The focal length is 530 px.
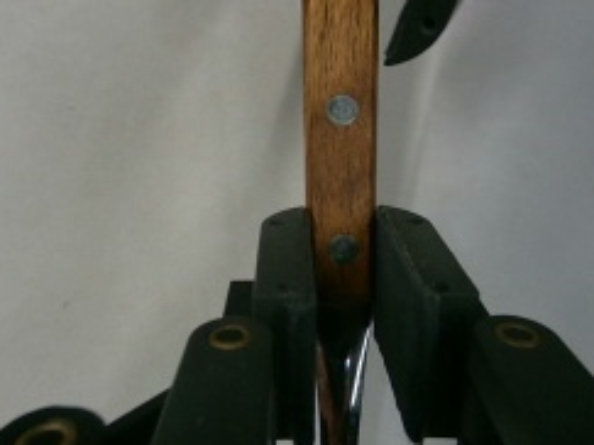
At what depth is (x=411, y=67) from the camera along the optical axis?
152 millimetres

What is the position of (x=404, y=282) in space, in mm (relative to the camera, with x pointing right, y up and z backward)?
(15, -9, -77)

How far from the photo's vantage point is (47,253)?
14.2cm

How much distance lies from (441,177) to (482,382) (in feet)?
0.289

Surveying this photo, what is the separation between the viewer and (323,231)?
3.56 inches

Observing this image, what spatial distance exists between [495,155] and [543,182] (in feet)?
0.048

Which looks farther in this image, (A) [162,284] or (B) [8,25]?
(B) [8,25]

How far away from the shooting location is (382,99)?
0.490 ft

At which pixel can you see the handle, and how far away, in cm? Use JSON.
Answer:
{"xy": [341, 106], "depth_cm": 9.1}

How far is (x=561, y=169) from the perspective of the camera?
0.466 ft

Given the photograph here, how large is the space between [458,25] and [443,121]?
0.031 m

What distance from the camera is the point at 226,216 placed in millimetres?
142

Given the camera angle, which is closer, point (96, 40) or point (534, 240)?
point (534, 240)

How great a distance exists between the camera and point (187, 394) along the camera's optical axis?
56mm

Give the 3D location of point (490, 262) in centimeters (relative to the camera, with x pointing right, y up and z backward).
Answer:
(5.0, -1.0, -13.6)

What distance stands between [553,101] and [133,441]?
0.454 feet

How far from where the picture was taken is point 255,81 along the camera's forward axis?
0.500 ft
